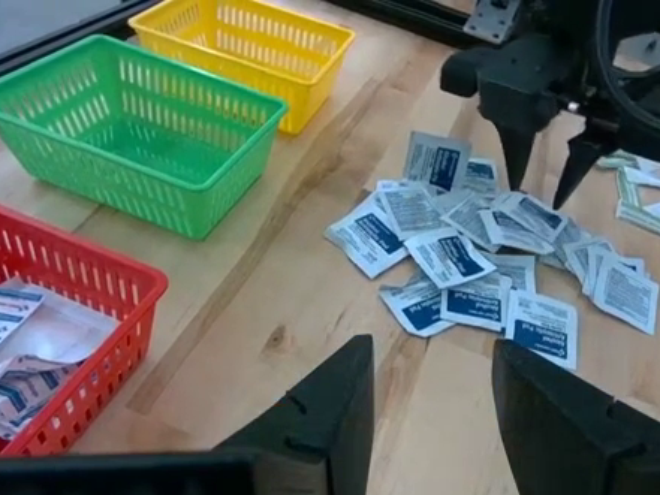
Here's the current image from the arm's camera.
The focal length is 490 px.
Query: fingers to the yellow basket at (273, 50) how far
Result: 0.436 meters.
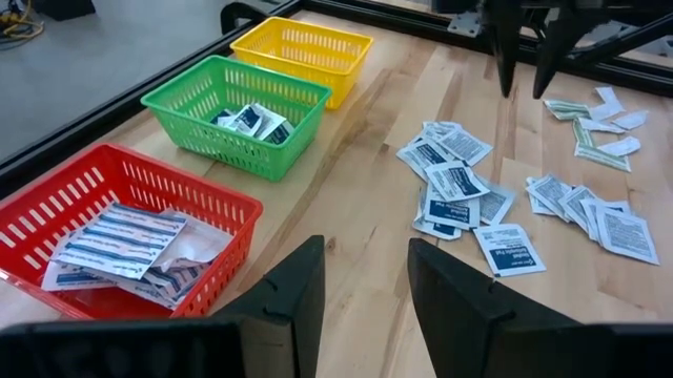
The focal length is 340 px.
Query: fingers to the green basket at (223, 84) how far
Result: 0.351 meters.
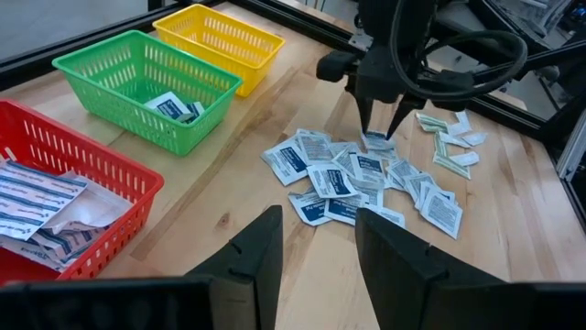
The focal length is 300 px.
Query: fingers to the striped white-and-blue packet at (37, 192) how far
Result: 0.229 meters.
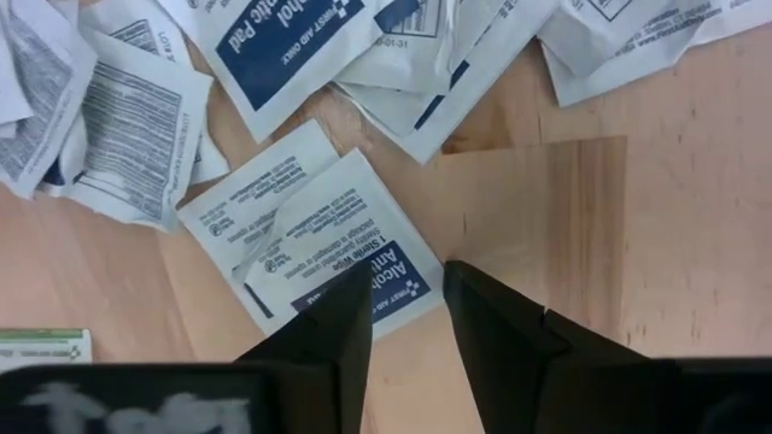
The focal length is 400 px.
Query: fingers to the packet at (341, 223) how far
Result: 0.027 meters.
